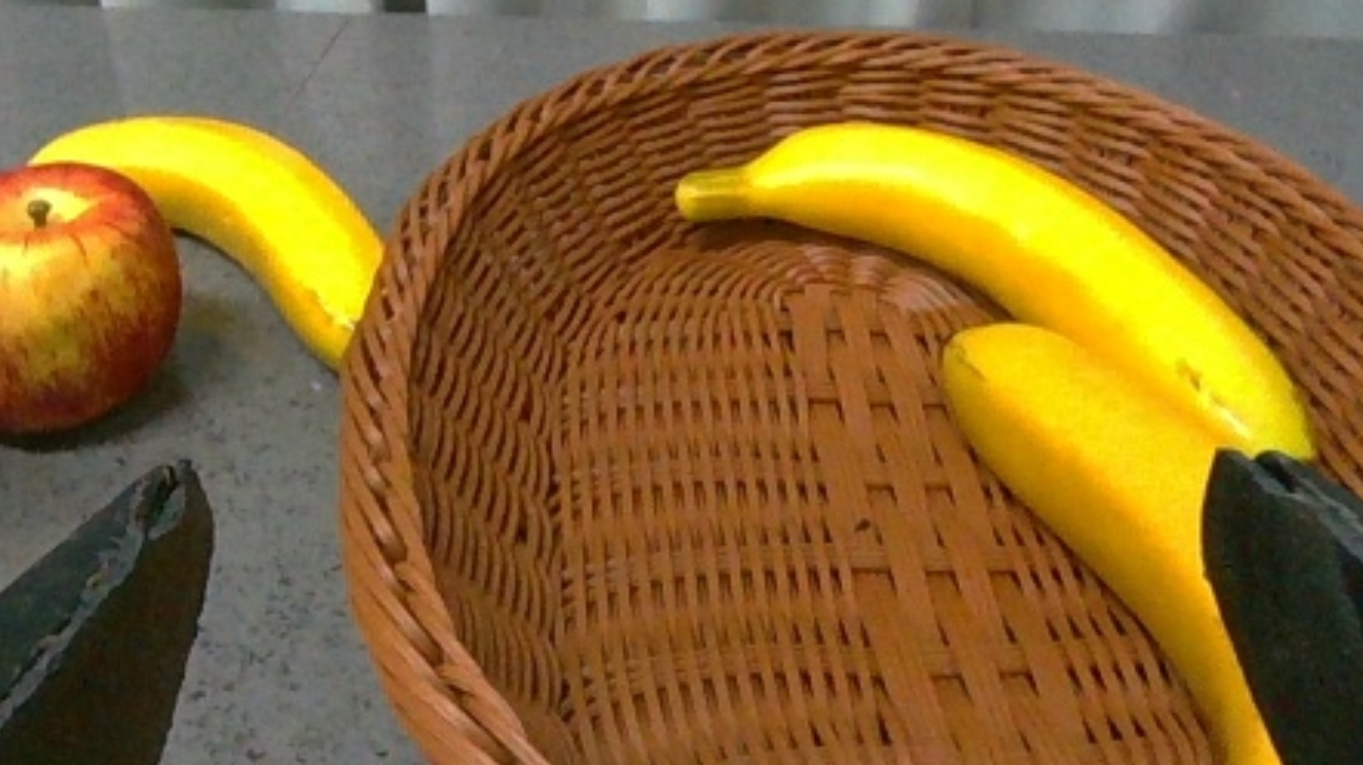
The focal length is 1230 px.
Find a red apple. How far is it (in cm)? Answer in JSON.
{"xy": [44, 276], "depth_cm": 32.3}
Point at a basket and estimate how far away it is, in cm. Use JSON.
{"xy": [723, 630], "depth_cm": 27.3}
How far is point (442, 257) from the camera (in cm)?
31.4
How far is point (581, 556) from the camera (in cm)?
29.2
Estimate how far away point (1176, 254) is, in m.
0.365
